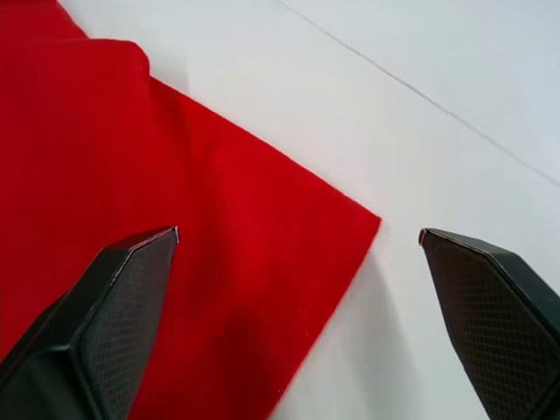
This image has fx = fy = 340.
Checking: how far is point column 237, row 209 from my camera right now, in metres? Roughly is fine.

0.12

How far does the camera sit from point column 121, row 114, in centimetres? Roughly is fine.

13

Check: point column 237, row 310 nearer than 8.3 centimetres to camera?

No.

